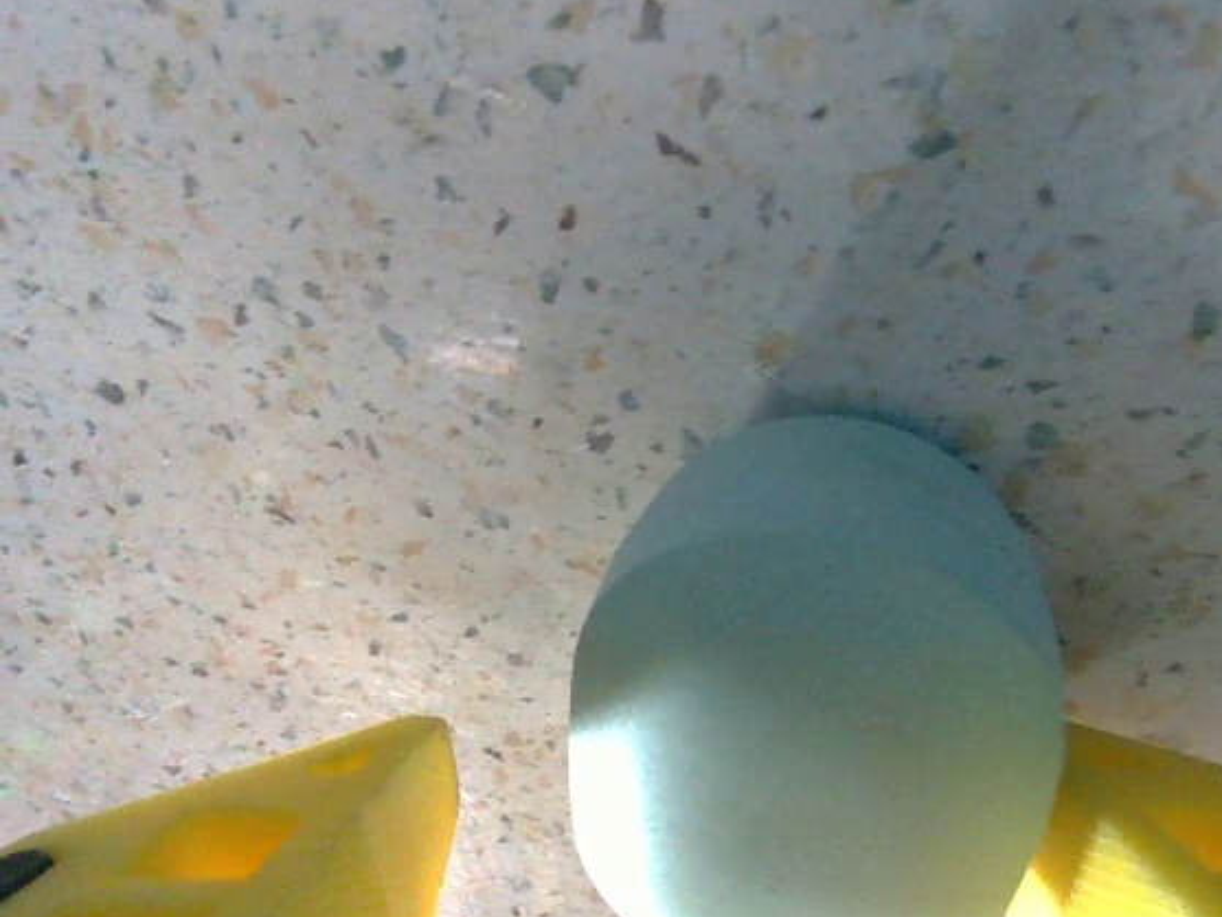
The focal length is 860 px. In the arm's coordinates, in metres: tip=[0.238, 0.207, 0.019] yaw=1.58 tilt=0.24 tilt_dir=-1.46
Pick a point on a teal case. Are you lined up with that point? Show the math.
Teal case: at (812, 698)
Going straight down, the gripper lands at: (718, 759)
Gap right in the image ≈ 0.011 m
Gap up in the image ≈ 0.025 m
Image right, in the arm's axes = (cos(yaw), sin(yaw)) = (cos(1.58), sin(1.58)) = (-0.009, 1.000)
Image up, in the arm's axes = (-sin(yaw), cos(yaw)) = (-1.000, -0.009)
Move = gap right × image right + gap up × image up = 0.011 × (-0.009, 1.000) + 0.025 × (-1.000, -0.009) = (-0.025, 0.011) m
New position = tip + move = (0.238, 0.207) + (-0.025, 0.011) = (0.213, 0.218) m
Distance to move = √((-0.025)² + 0.011²) = 0.027 m
Lined up (within 0.02 m)? 0.027 ≥ 0.02, so no
